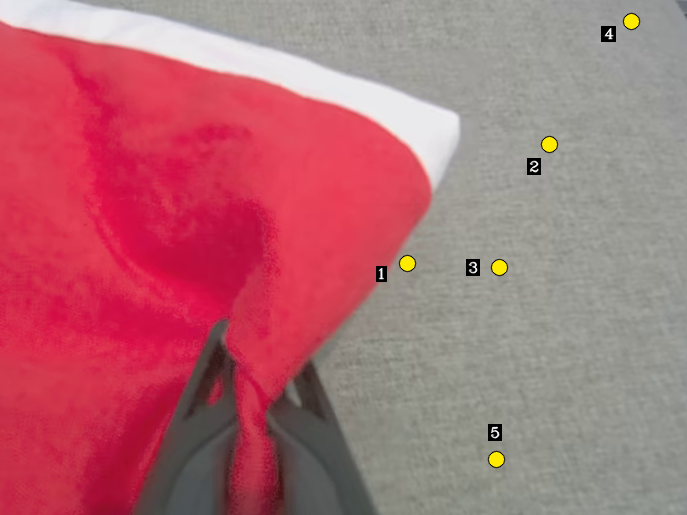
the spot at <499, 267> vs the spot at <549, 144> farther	the spot at <549, 144>
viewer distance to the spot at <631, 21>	25.0 cm
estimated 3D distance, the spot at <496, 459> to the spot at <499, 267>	5.6 cm
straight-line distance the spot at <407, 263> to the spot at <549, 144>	7.3 cm
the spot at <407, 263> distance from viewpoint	16.5 cm
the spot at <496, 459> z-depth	14.2 cm
